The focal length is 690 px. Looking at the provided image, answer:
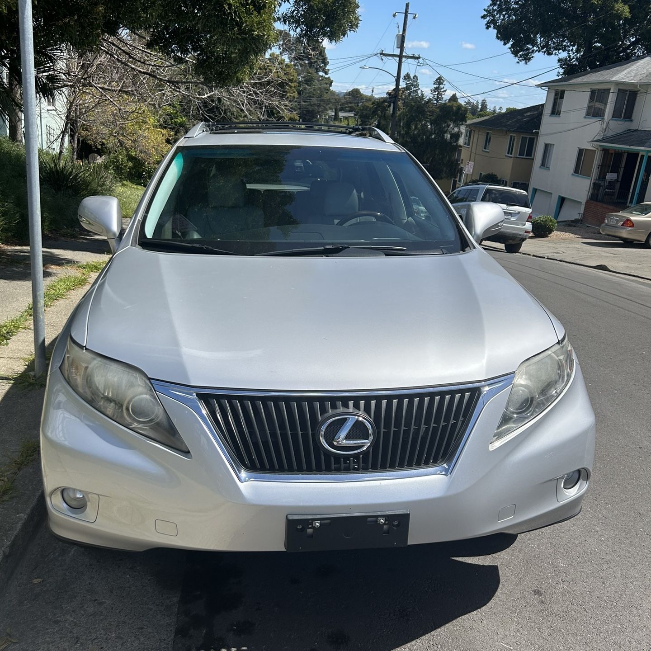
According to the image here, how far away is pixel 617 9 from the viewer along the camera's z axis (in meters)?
42.1

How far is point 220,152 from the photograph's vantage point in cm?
418

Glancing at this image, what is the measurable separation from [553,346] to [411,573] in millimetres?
1158

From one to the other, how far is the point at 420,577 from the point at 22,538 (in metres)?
1.73

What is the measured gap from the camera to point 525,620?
2.75 meters

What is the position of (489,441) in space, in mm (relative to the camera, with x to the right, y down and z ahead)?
(575, 408, 2418)

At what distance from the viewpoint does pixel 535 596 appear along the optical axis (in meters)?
2.90

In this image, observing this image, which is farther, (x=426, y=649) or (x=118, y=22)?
(x=118, y=22)

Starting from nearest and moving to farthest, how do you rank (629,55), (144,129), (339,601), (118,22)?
(339,601) < (118,22) < (144,129) < (629,55)

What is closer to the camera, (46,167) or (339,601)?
(339,601)

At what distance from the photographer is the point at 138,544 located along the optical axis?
241cm

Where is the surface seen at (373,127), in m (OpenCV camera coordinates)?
(0.38, -1.58, 5.51)

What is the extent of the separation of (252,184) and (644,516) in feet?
9.14

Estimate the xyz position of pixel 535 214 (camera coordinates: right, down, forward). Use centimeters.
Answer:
(1285, -682, 4219)

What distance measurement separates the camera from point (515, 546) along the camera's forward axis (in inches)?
129

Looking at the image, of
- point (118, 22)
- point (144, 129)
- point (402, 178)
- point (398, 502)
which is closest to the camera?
point (398, 502)

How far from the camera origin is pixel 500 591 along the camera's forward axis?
2926 millimetres

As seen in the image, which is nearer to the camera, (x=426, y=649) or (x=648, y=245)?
(x=426, y=649)

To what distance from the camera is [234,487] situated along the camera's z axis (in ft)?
7.46

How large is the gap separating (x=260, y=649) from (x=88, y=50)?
8324 mm

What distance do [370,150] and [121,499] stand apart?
2846mm

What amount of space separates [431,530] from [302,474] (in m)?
0.49

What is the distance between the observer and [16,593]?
2787 millimetres
